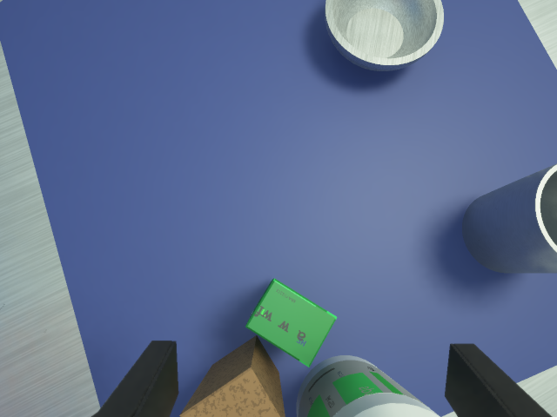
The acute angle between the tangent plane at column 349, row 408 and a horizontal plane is 90°.
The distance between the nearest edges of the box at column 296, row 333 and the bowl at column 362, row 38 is 15.1 centimetres.
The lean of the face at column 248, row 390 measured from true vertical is 90°.
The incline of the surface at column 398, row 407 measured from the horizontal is 59°.
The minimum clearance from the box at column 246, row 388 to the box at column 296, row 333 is 0.9 centimetres.
